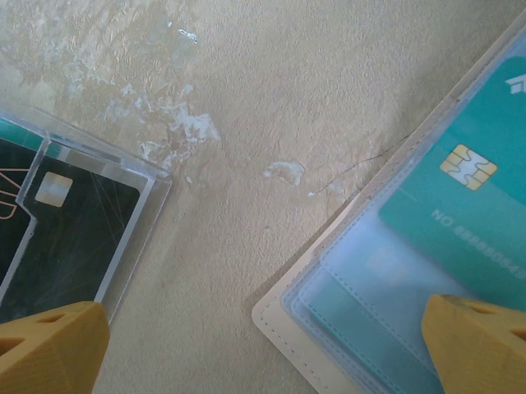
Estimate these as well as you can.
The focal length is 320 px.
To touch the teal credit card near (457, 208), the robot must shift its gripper 0.06 m right, 0.03 m up and 0.02 m forward.
